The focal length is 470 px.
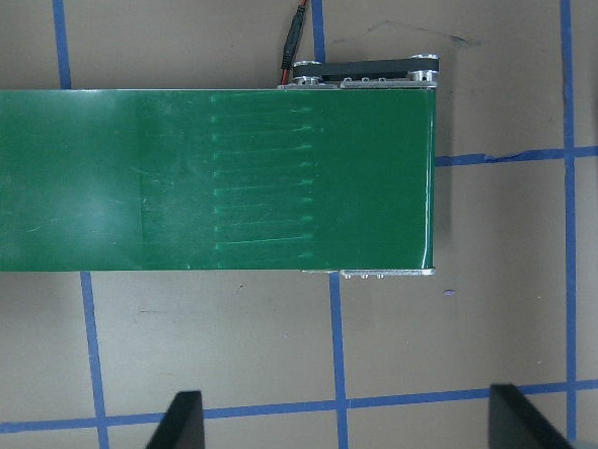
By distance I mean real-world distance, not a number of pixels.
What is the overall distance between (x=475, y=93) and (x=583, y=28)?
11.9 centimetres

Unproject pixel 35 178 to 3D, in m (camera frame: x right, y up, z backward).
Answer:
(-0.214, 0.037, -0.385)

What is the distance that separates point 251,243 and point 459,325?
232 millimetres

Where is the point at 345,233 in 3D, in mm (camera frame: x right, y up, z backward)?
(38, -8, -390)

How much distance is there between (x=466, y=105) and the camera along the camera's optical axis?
1.460 feet

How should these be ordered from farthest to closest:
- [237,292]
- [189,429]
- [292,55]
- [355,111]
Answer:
[237,292]
[292,55]
[355,111]
[189,429]

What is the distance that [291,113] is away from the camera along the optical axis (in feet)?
1.247

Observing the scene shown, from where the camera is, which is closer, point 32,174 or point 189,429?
point 189,429

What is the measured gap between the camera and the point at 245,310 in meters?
0.467

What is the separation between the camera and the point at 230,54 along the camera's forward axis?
439 mm

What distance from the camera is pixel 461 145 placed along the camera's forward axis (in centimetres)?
44.9

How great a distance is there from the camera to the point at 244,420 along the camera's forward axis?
0.480 m

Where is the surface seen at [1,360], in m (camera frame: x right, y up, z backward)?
(-0.296, -0.135, -0.473)

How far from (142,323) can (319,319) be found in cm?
17.6

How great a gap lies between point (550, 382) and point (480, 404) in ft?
0.249

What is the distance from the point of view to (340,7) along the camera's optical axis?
0.435m

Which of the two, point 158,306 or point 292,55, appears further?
point 158,306

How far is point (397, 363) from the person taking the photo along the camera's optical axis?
1.553 ft

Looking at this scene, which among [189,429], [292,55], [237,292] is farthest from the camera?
[237,292]

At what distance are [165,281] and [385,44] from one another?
0.311 metres

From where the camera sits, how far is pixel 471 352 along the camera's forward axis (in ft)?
1.549

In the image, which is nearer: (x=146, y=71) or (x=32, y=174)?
(x=32, y=174)

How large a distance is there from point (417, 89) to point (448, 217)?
13.9 centimetres
